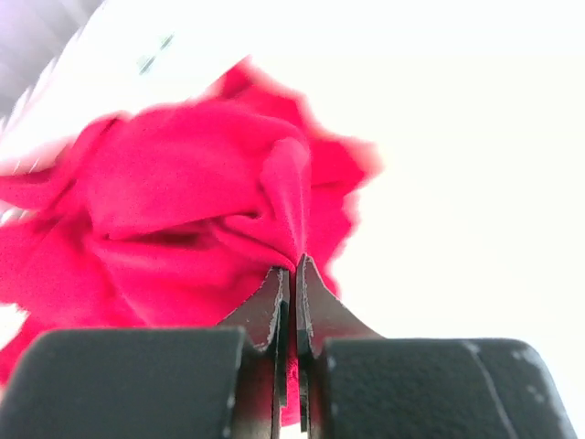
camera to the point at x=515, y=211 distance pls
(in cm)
Somewhere near 40.8 centimetres.
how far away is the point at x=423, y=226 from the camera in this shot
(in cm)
It's 36.6 centimetres away.
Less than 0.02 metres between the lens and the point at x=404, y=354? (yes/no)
No.
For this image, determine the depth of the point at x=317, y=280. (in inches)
The point at x=317, y=280 sits about 4.4 inches away.
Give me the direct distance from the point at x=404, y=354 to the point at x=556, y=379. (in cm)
~57.1 centimetres
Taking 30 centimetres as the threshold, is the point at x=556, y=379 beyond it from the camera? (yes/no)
Yes.
